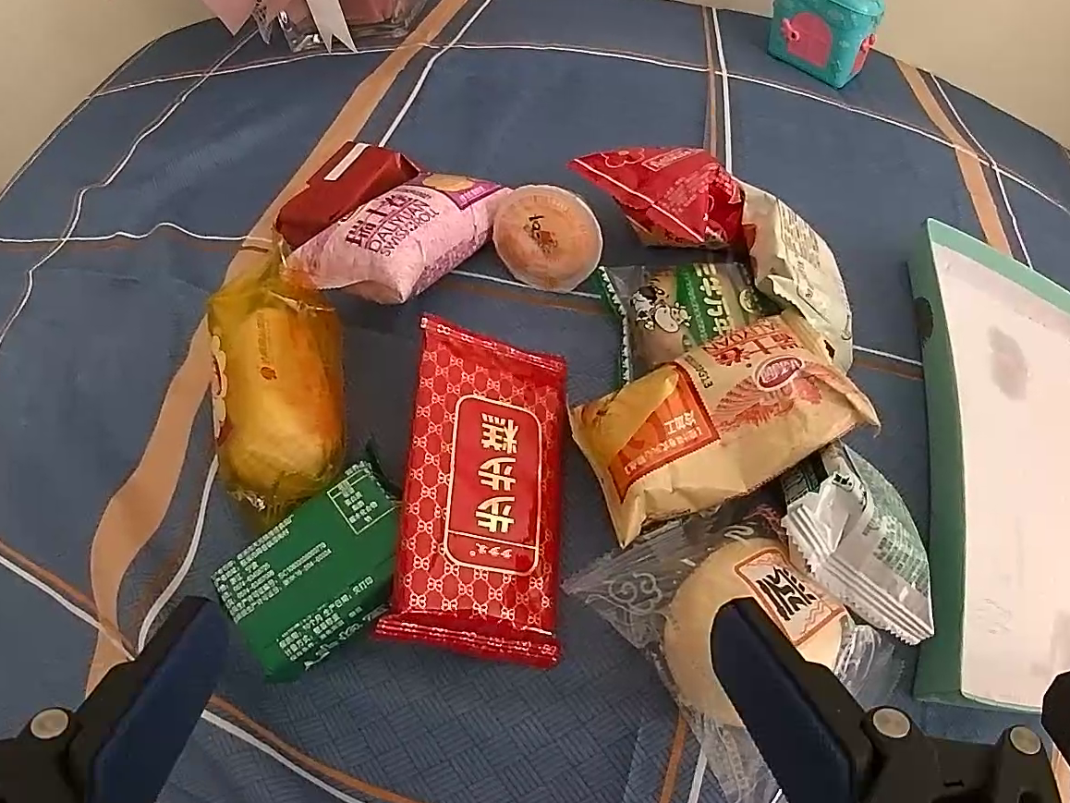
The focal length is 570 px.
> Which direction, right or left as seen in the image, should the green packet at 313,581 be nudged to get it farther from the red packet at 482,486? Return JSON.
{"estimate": "left"}
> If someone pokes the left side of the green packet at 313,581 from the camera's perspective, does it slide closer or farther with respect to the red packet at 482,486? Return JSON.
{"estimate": "closer"}
